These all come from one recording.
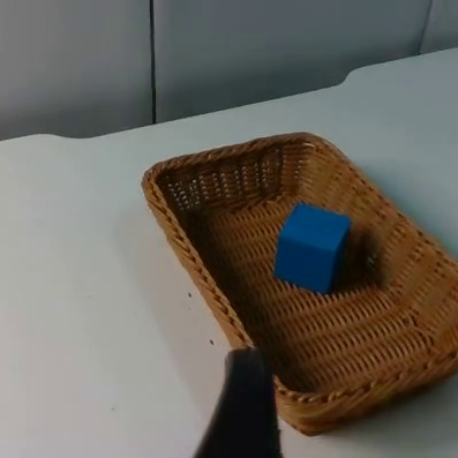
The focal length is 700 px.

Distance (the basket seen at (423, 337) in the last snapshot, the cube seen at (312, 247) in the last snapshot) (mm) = 113
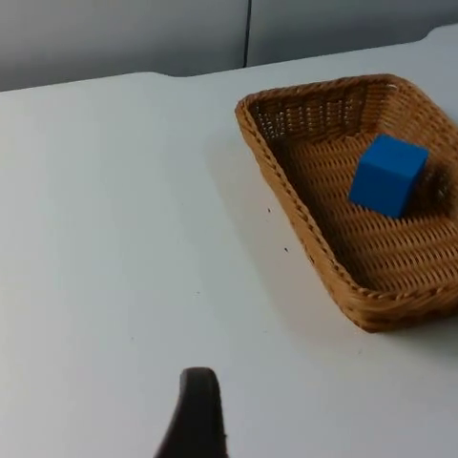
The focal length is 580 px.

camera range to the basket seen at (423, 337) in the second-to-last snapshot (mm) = 570
